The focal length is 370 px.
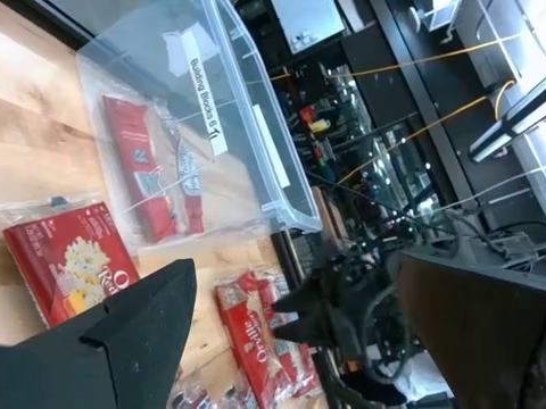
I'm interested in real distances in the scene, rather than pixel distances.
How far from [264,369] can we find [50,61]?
1.379 feet

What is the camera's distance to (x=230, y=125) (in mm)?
283

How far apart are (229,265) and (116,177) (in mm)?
243

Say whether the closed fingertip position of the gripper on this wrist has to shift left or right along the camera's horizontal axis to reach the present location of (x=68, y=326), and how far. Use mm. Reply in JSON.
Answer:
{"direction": "left", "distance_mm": 43}

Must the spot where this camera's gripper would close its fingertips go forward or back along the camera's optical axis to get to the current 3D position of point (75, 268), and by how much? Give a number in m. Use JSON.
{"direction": "forward", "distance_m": 0.123}

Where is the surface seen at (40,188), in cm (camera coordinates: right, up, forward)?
(-16.5, 1.2, 25.4)

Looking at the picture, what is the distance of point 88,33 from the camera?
13.89 inches

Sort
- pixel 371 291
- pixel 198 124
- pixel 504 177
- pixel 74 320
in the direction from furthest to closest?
pixel 504 177, pixel 371 291, pixel 198 124, pixel 74 320

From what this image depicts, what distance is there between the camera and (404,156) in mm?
4443

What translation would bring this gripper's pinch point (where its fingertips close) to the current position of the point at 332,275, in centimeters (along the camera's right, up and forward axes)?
(6.6, -6.6, 33.9)

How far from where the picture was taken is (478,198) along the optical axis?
4.297 meters

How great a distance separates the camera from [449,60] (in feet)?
14.773

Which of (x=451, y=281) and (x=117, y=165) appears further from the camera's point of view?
(x=117, y=165)

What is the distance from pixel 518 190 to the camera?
4243 mm

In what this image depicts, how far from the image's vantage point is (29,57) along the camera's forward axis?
0.960ft

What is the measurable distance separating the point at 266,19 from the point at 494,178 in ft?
11.346

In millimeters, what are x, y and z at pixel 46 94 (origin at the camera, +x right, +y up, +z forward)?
(-187, 90, 295)

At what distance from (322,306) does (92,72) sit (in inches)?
13.96

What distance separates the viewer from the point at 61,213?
0.240 m

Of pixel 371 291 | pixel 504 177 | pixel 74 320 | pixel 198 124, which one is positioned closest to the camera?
pixel 74 320

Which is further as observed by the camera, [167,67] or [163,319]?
[167,67]

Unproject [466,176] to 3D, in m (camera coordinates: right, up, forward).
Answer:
(2.252, 0.323, 4.349)

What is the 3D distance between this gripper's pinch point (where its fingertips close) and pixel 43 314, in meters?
0.172

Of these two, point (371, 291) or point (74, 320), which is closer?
point (74, 320)

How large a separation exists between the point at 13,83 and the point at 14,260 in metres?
0.141

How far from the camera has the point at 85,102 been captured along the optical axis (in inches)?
13.43

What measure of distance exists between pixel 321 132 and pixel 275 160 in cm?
404.3
